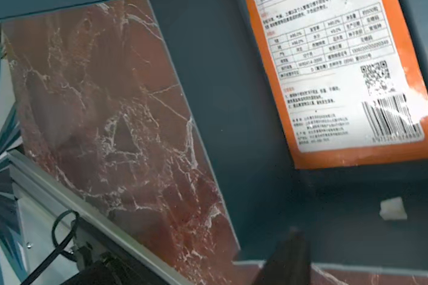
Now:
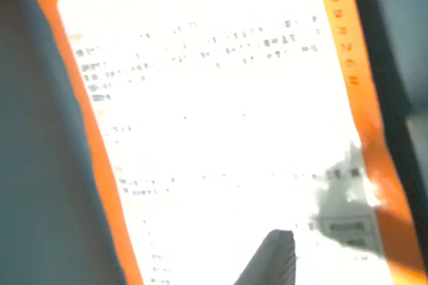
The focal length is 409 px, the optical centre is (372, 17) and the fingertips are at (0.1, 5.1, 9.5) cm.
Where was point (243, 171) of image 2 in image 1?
out of view
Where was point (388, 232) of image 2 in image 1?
[388, 9]
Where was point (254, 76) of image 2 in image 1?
out of view
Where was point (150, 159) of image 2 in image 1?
[277, 4]
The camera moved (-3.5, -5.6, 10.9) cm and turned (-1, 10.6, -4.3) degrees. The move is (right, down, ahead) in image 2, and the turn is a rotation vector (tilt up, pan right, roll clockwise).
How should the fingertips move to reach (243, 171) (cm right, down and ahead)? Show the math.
In image 1: out of view, so can't triangulate
Depth ≈ 11.1 cm
Right of the camera ≈ -3.5 cm
Down from the camera ≈ 3.9 cm
Offset = (right, down, depth) − fingertips = (-3.5, 3.9, 11.1) − (0.1, 5.1, 9.5) = (-3.6, -1.2, 1.6) cm
Would closing now pinch that exact spot? no
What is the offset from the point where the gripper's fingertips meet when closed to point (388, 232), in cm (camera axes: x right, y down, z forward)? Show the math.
In image 1: (388, 9)
Lens distortion: small
Corrected for the turn = (388, 9) rotated by (1, -10.6, 4.3) degrees = (313, 0)
Parallax in y = 0 − 232 = -232 px
Pixels from centre = 0 − 17 = -17 px
Depth = (focal length × move down − pixels from centre × move ahead) / parallax = (409 × (-5.6) − (-17) × 10.9) / (-232) = (-2290.4 − (-185.3)) / (-232) = -2105.1 / (-232) = 9.1 cm
Right of the camera ≈ 0.4 cm
Down from the camera ≈ 4.4 cm
Offset = (right, down, depth) − fingertips = (0.4, 4.4, 9.1) − (0.1, 5.1, 9.5) = (0.3, -0.7, -0.4) cm
Would closing now pinch that exact spot? yes
